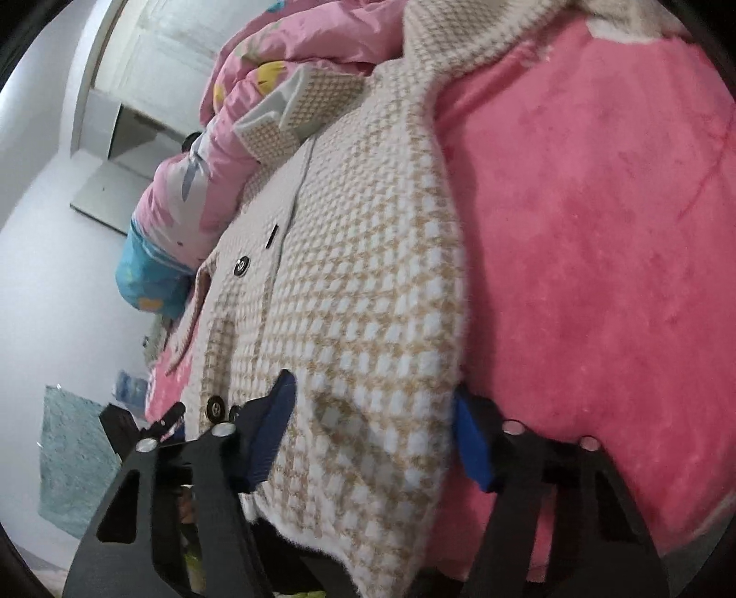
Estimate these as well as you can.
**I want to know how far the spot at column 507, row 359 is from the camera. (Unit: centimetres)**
Roughly 8.7 centimetres.

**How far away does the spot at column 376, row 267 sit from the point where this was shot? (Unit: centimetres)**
Estimated at 14.0 centimetres.

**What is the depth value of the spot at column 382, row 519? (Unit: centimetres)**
The depth is 8.6 centimetres.

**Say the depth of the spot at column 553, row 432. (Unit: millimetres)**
About 66 millimetres.

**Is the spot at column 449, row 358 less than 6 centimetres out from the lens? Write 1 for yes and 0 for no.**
0

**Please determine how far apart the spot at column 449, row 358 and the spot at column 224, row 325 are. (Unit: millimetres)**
It's about 246 millimetres.

